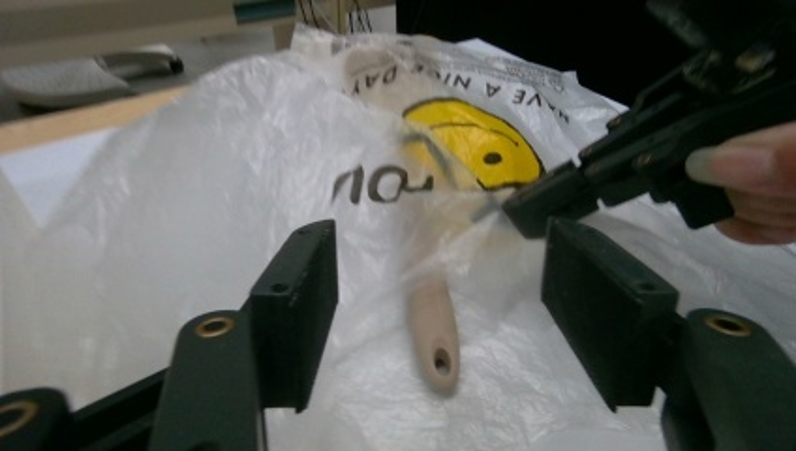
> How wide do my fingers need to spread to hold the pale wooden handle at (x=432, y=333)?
0.9 in
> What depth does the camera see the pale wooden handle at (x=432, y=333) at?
8.0 in
